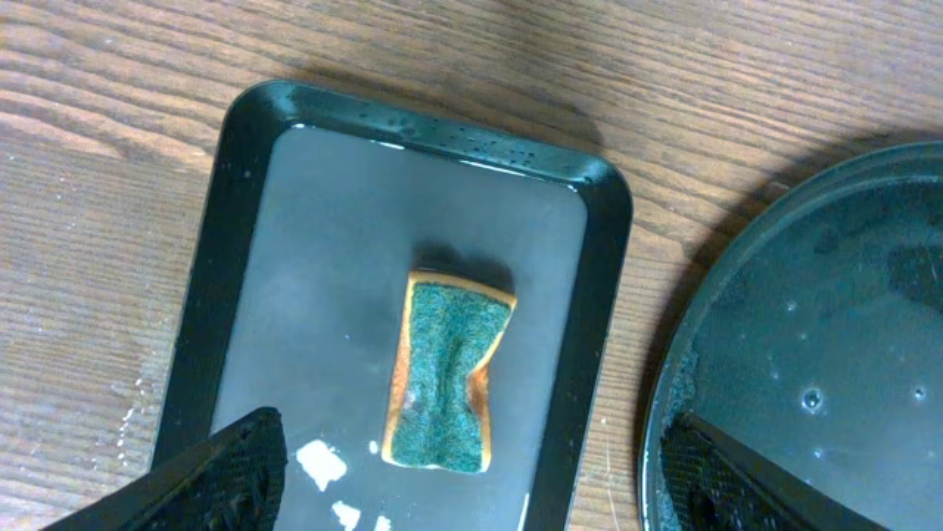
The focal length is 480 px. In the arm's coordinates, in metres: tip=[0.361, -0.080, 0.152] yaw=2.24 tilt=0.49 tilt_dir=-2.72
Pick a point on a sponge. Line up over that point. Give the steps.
Sponge: at (457, 310)
Going straight down, the gripper lands at: (435, 342)
Error right in the image ~ 0.010 m
Error up in the image ~ 0.015 m
Image right, in the arm's axes = (cos(yaw), sin(yaw)) = (cos(2.24), sin(2.24)) = (-0.620, 0.784)
Image up, in the arm's axes = (-sin(yaw), cos(yaw)) = (-0.784, -0.620)
Move = error right * image right + error up * image up = 0.010 * (-0.620, 0.784) + 0.015 * (-0.784, -0.620) = (-0.018, -0.001) m
Target = tip + move = (0.361, -0.080) + (-0.018, -0.001) = (0.343, -0.081) m
Distance to move = sqrt((-0.018)**2 + (-0.001)**2) = 0.018 m
Lined up to begin with (within 0.02 m)? 0.018 < 0.02, so yes
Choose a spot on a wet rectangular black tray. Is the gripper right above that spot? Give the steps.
Wet rectangular black tray: at (364, 191)
Going straight down, the gripper lands at: (435, 342)
Error right in the image ~ -0.037 m
Error up in the image ~ 0.074 m
Image right, in the arm's axes = (cos(yaw), sin(yaw)) = (cos(2.24), sin(2.24)) = (-0.620, 0.784)
Image up, in the arm's axes = (-sin(yaw), cos(yaw)) = (-0.784, -0.620)
Move = error right * image right + error up * image up = -0.037 * (-0.620, 0.784) + 0.074 * (-0.784, -0.620) = (-0.035, -0.075) m
Target = tip + move = (0.361, -0.080) + (-0.035, -0.075) = (0.326, -0.155) m
Distance to move = sqrt((-0.035)**2 + (-0.075)**2) = 0.083 m
Lined up (within 0.02 m)? 0.083 >= 0.02, so no
